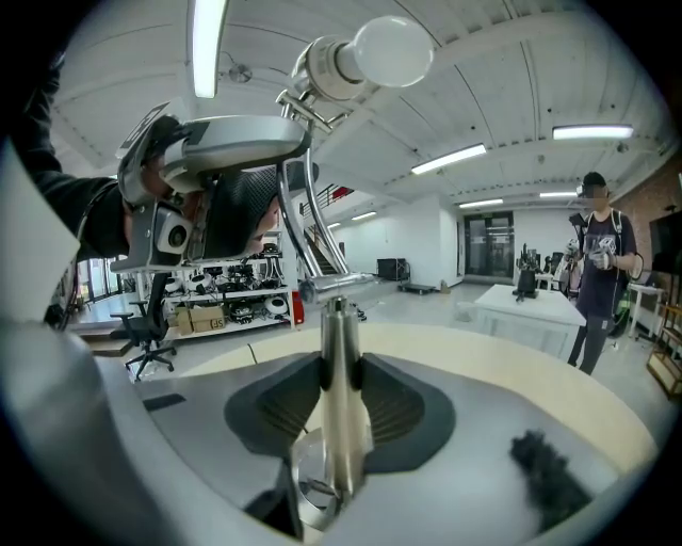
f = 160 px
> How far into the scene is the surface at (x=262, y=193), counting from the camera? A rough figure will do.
Close to 12 cm.
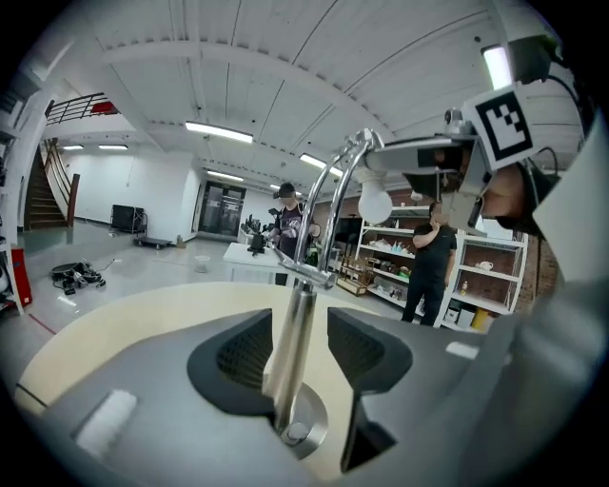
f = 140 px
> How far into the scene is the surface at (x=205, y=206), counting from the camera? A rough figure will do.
Close to 463 cm.
